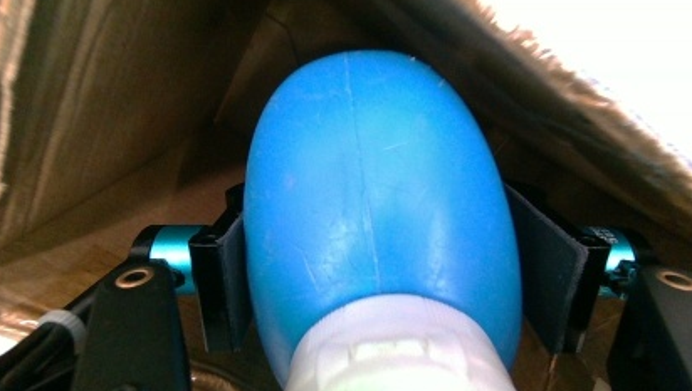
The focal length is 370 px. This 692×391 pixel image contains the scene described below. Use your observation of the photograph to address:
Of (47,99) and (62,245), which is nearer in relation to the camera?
(47,99)

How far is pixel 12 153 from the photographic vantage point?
0.208ft

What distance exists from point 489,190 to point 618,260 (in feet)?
0.101

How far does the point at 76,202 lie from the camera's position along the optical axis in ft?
0.321

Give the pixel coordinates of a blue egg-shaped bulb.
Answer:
(375, 163)

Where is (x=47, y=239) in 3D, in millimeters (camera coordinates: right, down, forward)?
(-71, 10, 87)

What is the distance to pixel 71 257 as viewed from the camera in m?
0.088

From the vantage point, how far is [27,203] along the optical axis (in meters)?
0.076

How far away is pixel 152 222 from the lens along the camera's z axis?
0.117 metres

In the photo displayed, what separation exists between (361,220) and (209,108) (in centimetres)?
15.0

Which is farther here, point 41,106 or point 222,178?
point 222,178

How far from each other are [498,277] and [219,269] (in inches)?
2.21

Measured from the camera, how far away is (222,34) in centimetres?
14.9

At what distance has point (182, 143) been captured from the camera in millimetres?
169

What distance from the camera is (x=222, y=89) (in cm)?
20.0

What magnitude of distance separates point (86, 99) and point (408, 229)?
0.072 meters

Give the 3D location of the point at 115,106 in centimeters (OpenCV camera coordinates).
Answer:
(-5.7, -2.2, 9.1)

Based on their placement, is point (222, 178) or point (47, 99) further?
point (222, 178)
